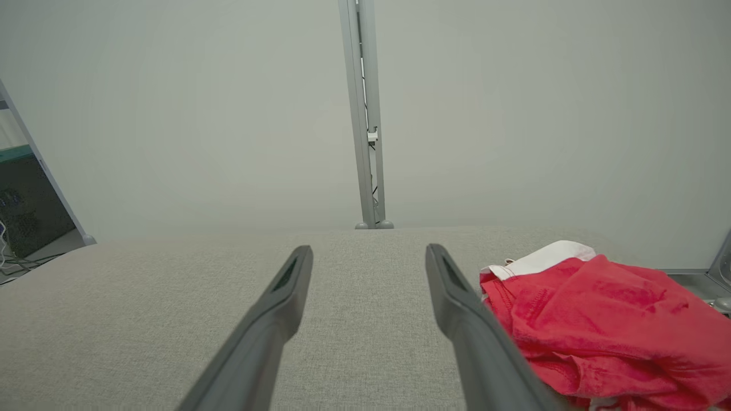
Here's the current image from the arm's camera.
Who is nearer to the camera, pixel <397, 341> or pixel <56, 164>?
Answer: pixel <397, 341>
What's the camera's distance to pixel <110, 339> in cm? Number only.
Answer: 31.3
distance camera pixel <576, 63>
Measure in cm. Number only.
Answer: 59.7
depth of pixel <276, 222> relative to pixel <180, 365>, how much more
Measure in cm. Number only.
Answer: 57.9
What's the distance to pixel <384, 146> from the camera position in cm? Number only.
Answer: 73.4
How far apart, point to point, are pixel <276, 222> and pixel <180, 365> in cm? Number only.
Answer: 60.5
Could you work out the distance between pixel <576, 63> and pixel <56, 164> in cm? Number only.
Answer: 144.0
